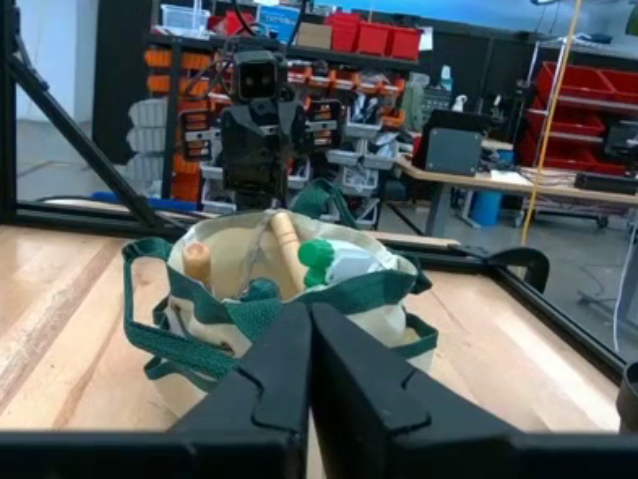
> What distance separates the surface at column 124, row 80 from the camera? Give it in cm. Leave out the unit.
379.1
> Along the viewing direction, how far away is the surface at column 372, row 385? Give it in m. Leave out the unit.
0.071
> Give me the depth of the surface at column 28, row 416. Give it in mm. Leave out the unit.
347
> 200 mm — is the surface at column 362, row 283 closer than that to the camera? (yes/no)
No
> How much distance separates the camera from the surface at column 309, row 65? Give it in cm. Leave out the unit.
217.9
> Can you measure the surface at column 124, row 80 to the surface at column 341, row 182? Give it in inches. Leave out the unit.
91.7
